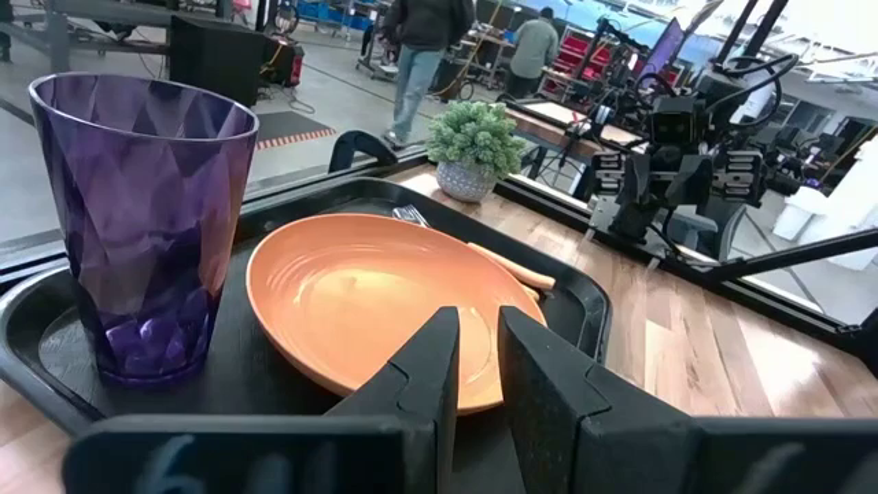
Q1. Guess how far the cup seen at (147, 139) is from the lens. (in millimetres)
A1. Approximately 185 mm.

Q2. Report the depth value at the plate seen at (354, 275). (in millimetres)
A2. Approximately 411 mm.

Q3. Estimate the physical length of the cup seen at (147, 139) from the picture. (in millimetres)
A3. Approximately 169 mm.

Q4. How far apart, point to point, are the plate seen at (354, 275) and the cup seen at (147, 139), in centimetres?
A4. Approximately 24.1 cm.

